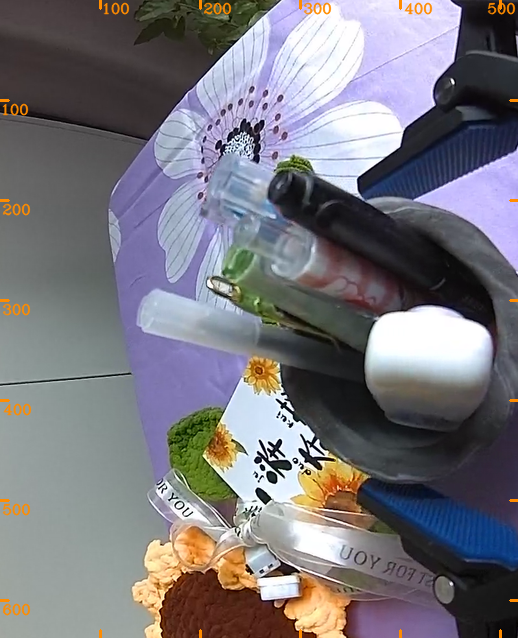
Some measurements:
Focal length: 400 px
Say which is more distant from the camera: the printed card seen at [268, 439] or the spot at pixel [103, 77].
The spot at pixel [103, 77]
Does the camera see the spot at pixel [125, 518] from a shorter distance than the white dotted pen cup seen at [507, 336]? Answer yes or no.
No
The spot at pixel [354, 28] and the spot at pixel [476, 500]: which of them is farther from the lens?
The spot at pixel [354, 28]
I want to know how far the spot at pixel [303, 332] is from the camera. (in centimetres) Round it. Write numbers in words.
Ten centimetres
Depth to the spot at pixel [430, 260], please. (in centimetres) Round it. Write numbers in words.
Eight centimetres
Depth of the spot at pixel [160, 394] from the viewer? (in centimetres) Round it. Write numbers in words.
Thirty-five centimetres
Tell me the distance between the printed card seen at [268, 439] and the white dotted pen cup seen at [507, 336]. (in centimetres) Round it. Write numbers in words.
Sixteen centimetres
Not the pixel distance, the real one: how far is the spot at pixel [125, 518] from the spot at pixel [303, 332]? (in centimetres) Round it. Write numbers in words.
Fifty-four centimetres
